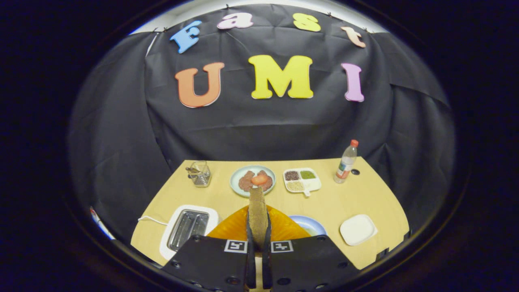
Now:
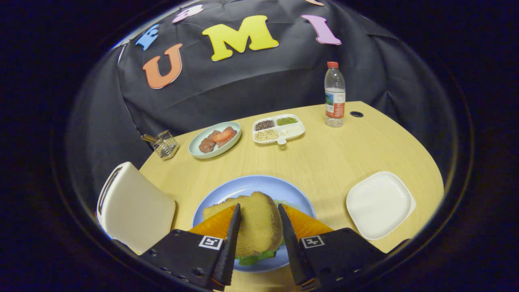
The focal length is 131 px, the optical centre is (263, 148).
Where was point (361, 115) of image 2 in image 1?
[358, 172]
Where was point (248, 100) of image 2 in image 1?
[274, 143]
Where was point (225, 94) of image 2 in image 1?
[256, 134]
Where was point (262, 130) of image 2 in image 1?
[291, 181]
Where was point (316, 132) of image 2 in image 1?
[327, 187]
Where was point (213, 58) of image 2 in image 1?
[253, 95]
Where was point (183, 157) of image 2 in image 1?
[221, 189]
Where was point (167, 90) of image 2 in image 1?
[199, 111]
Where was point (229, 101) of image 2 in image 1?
[258, 140]
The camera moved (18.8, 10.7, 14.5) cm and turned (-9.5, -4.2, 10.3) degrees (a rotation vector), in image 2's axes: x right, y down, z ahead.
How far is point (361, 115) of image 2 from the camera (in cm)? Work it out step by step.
Match in image 1: (358, 172)
Lens distortion: too large to triangulate
Depth ≈ 39.2 cm
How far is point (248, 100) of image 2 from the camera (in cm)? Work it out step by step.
Match in image 1: (274, 143)
Lens distortion: too large to triangulate
Depth ≈ 64.6 cm
